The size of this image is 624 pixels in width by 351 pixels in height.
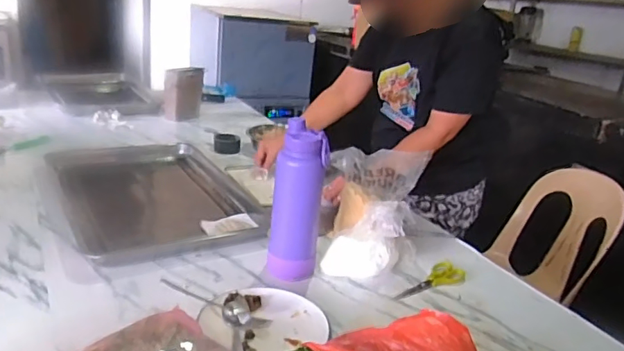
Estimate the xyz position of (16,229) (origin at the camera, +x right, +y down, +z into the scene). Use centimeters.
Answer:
(-61.9, 11.4, 107.9)

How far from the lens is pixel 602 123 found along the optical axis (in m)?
1.678

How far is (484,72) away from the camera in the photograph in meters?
1.237

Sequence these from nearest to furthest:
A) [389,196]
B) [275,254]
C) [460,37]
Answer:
[275,254], [389,196], [460,37]

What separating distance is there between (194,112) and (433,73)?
1065 millimetres

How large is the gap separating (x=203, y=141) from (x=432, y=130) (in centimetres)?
90.2

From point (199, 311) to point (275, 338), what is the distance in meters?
0.131

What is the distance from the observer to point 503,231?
1.755m

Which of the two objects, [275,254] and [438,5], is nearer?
[275,254]

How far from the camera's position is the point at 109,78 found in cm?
257.6

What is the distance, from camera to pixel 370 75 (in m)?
1.456

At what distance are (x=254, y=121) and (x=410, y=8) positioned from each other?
3.040 feet

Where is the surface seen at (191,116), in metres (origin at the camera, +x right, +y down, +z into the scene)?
(-0.472, -0.230, 2.016)

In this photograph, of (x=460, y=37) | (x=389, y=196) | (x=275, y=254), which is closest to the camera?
(x=275, y=254)

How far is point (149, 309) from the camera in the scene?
85.9 centimetres

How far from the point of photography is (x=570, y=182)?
1534 mm

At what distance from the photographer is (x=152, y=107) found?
7.172ft

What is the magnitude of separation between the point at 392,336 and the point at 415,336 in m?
0.030

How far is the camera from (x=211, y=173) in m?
1.456

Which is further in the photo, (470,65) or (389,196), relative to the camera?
(470,65)

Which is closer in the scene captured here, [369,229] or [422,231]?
[369,229]

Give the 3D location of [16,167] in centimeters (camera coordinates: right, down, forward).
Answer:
(-81.9, -2.2, 142.4)

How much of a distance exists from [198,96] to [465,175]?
1.100 metres
